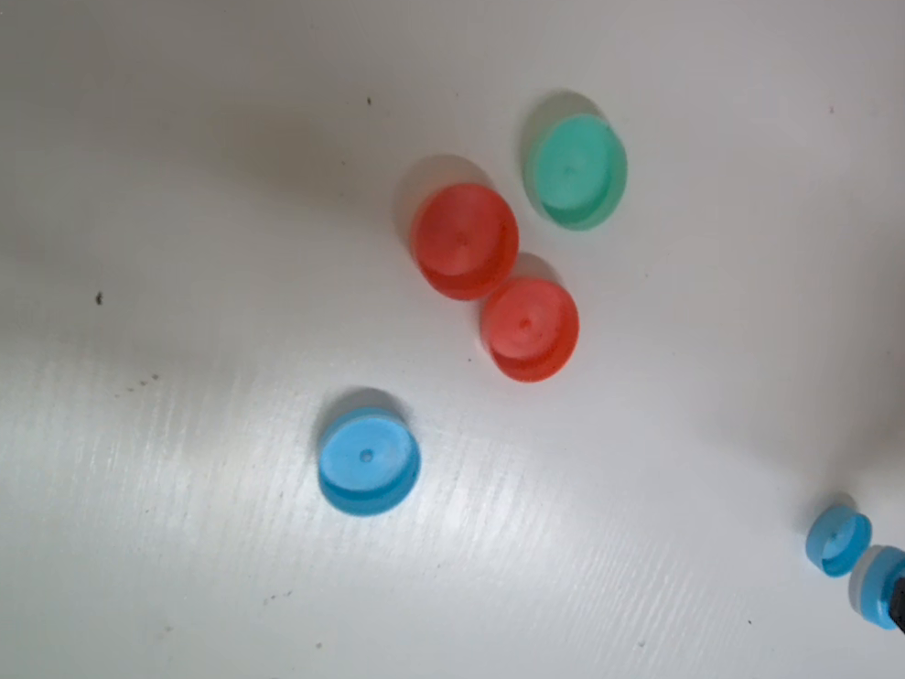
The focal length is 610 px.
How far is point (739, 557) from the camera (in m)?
0.228
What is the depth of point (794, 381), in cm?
21.2
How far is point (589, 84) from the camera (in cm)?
15.6
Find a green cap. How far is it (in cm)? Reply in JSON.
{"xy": [576, 172], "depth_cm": 15.9}
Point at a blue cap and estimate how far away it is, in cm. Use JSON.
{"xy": [368, 461], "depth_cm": 16.1}
